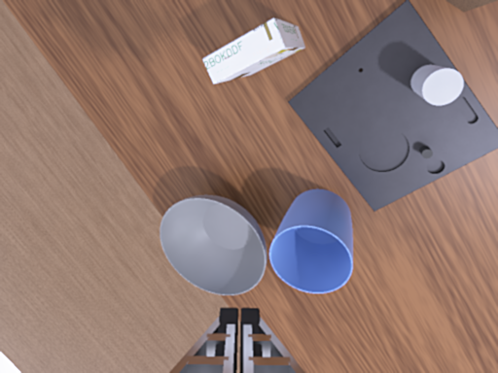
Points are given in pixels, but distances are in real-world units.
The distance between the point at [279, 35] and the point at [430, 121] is 17cm.
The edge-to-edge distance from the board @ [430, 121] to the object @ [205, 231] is 11cm.
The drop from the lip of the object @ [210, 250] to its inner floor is 5cm.
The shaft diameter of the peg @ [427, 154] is 1cm.
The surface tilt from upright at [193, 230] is 43°.
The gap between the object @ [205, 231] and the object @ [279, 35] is 13cm.
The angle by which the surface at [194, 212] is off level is 47°.
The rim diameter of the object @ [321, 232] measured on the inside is 8cm.
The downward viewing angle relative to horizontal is 59°.
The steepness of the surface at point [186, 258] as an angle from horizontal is 64°.
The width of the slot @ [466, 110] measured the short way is 1cm.
